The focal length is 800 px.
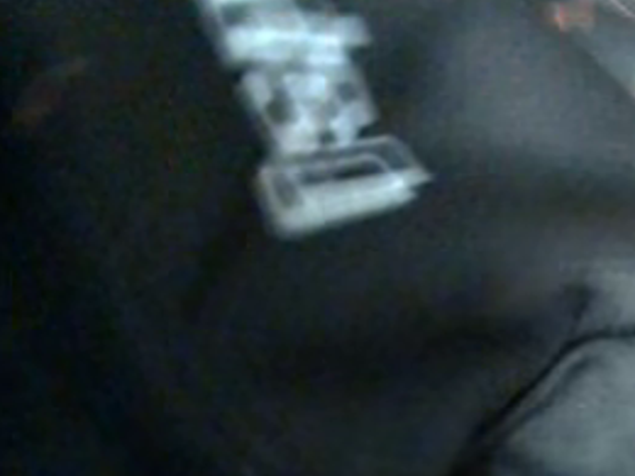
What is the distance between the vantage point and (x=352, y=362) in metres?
0.09

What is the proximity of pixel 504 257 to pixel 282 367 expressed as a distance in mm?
31

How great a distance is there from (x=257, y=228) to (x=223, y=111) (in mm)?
13

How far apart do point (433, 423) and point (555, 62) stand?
0.05 metres

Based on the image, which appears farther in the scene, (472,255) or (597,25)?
(597,25)

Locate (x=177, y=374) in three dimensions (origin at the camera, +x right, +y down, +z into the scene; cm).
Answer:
(-1.4, 1.4, 8.7)

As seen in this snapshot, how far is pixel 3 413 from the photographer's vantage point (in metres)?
0.08

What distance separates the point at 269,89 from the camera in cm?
9.3

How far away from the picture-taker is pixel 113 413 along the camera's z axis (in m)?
0.09

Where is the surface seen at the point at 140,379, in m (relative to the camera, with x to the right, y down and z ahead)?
(-0.018, 0.015, 0.086)

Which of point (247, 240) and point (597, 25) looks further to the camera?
point (597, 25)

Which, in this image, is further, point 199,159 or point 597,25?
point 597,25

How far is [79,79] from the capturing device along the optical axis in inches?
3.55

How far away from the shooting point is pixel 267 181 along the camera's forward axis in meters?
0.09

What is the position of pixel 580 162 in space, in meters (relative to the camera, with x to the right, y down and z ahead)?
(0.036, -0.011, 0.105)

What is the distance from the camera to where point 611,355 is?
100 mm

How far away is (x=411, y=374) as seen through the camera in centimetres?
9.3

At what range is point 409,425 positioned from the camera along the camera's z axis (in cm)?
9.1

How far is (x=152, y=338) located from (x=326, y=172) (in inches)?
1.03
